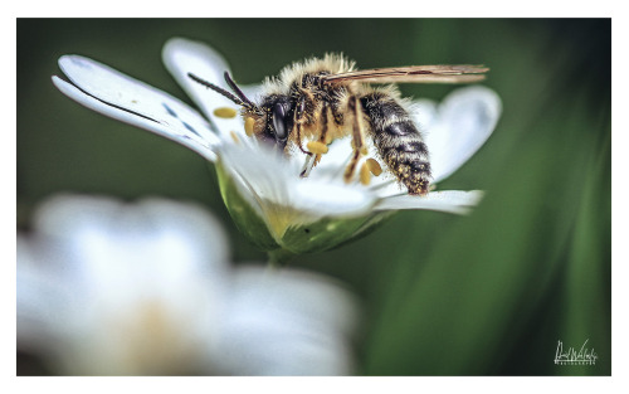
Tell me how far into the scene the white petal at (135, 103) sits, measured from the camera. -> about 55 mm
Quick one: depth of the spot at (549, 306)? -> about 62 mm
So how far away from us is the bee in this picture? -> about 57 mm
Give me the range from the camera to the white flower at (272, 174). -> about 51 mm
